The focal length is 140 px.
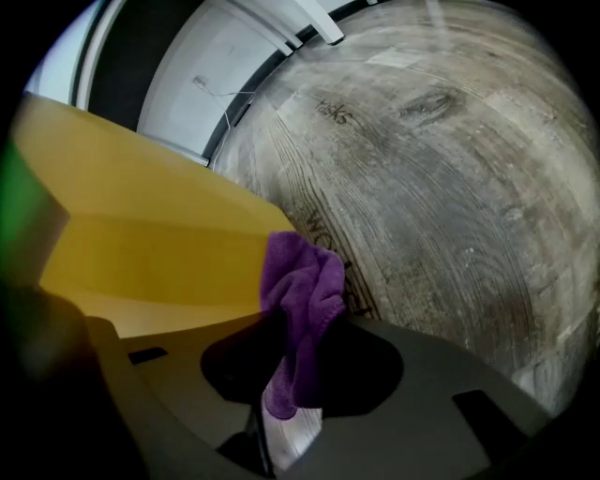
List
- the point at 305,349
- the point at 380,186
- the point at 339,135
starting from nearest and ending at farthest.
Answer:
the point at 305,349, the point at 380,186, the point at 339,135

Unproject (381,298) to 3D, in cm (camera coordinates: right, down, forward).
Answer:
(5.9, 4.3, 9.7)

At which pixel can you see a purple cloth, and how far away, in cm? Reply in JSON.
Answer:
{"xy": [302, 280], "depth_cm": 10.2}

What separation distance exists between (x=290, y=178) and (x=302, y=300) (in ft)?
0.55

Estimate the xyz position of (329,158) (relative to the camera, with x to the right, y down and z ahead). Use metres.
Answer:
(0.030, -0.099, 0.152)

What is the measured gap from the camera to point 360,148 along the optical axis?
127 millimetres

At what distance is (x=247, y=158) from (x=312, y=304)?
0.40 m

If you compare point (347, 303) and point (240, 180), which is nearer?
point (347, 303)

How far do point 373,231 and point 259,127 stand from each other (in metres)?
0.46

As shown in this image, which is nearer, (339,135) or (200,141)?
(339,135)

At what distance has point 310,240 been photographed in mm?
152

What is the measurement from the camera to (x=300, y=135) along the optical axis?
20.0 cm

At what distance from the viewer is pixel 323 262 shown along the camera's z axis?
0.11m

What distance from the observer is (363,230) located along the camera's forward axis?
0.12 meters

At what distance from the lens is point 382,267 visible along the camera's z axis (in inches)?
3.96

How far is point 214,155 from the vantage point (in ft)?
3.06

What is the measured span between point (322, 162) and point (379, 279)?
14.4cm

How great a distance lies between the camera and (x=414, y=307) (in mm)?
80
